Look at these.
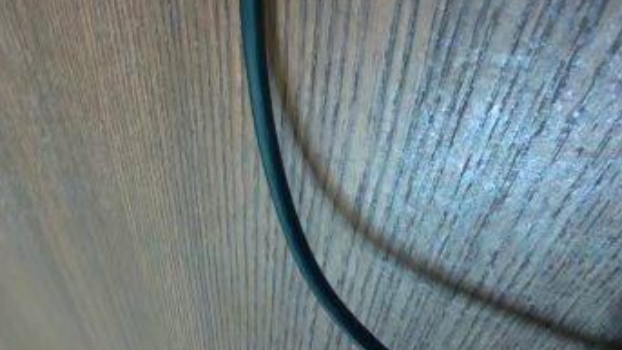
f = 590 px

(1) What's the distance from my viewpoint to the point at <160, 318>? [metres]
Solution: around 0.226 m
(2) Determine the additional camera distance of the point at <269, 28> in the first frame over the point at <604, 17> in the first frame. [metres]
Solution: around 0.032 m
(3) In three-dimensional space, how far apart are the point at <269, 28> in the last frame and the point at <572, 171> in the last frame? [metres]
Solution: around 0.054 m
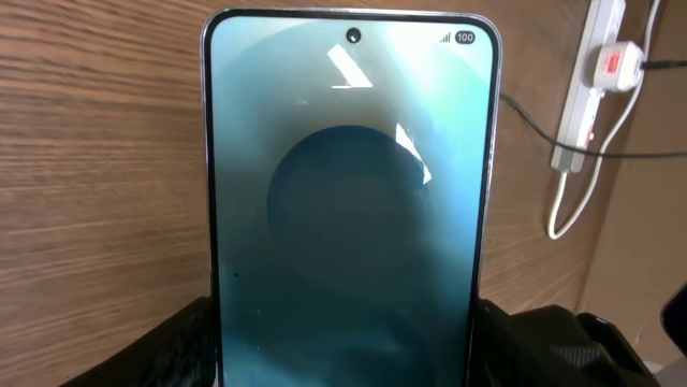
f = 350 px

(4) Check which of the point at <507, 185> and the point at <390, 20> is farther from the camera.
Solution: the point at <507, 185>
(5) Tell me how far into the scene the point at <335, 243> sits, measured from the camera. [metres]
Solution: around 0.083 m
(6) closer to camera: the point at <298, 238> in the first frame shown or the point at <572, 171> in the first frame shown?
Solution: the point at <572, 171> in the first frame shown
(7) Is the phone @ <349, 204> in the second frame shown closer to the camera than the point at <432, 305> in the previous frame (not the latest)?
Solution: yes
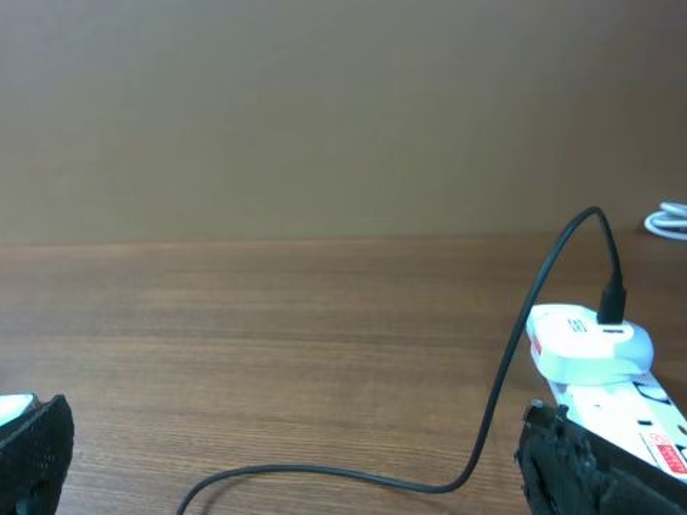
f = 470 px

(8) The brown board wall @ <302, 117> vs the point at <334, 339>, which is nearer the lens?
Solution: the point at <334, 339>
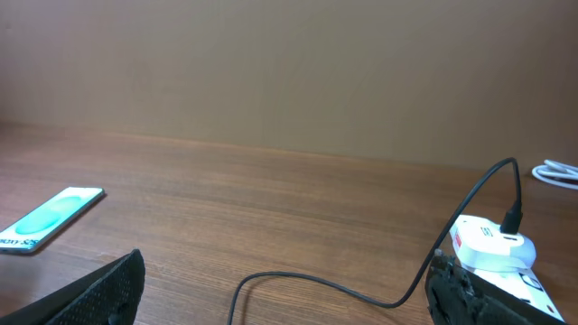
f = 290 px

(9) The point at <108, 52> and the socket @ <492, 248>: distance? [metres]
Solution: around 0.782 m
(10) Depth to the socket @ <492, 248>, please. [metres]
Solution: around 0.293 m
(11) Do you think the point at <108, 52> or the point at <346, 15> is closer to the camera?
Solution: the point at <346, 15>
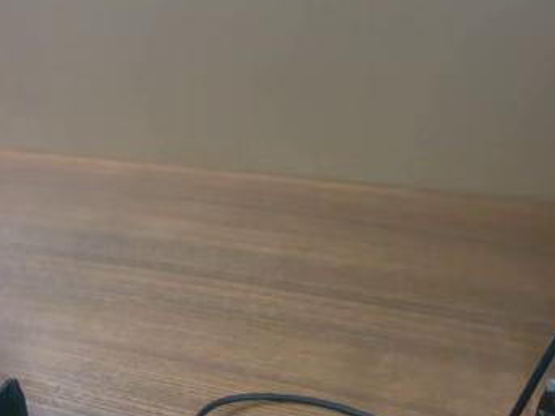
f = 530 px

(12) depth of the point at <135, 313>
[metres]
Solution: around 0.400 m
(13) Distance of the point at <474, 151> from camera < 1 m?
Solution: yes
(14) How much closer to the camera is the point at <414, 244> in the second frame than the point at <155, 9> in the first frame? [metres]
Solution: 0.037 m
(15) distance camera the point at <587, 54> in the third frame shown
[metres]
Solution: around 0.522 m
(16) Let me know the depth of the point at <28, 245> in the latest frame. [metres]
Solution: around 0.492 m
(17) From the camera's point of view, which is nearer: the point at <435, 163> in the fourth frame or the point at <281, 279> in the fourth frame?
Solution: the point at <281, 279> in the fourth frame
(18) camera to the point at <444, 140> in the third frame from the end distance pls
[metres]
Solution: around 0.570 m
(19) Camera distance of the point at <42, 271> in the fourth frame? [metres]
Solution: around 0.331 m
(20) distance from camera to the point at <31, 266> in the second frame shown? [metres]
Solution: around 0.120 m
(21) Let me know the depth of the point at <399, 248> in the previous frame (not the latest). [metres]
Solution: around 0.368 m
